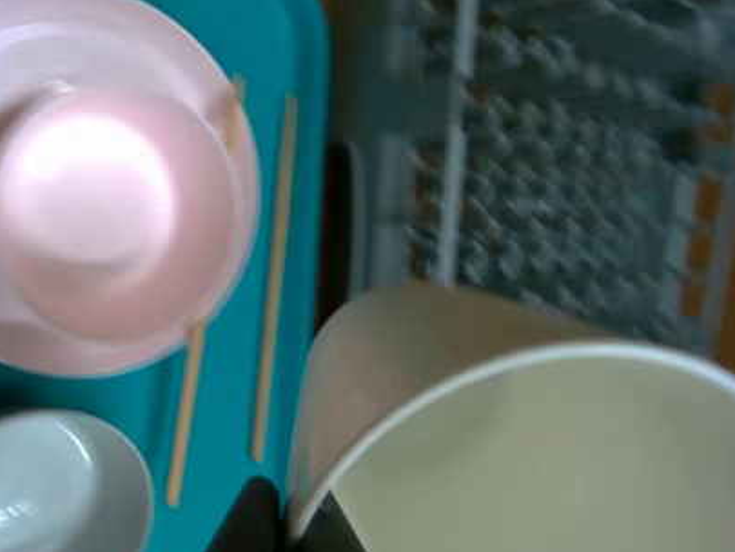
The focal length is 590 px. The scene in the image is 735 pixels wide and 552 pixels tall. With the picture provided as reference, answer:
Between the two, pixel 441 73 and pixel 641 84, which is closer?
pixel 441 73

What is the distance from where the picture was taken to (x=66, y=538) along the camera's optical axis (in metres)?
0.294

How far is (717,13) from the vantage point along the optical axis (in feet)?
2.034

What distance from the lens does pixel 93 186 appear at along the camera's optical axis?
0.283m

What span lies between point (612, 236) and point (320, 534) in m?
0.644

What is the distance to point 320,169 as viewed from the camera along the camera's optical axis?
1.257 feet

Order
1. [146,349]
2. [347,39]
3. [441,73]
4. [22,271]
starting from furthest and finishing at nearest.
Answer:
[347,39] → [441,73] → [146,349] → [22,271]

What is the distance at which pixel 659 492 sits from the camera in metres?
0.118

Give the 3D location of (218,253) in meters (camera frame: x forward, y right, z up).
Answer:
(0.297, -0.077, 0.012)

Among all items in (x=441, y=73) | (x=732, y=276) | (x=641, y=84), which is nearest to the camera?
(x=441, y=73)

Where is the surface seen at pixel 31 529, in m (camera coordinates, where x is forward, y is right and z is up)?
(0.284, -0.177, -0.134)

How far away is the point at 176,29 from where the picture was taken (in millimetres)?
296

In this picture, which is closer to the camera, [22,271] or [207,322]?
[22,271]

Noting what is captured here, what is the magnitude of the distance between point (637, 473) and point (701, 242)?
2.204 ft

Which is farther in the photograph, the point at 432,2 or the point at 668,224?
the point at 668,224

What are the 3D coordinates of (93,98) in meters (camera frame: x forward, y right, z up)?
(0.258, -0.126, 0.081)

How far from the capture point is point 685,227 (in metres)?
0.706

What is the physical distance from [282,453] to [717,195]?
22.27 inches

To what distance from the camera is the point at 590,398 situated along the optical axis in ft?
0.415

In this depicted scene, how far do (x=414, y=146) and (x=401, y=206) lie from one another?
36mm

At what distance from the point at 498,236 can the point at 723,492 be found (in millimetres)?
428

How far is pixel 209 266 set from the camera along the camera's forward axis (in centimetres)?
29.7

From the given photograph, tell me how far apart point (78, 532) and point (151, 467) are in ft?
0.175
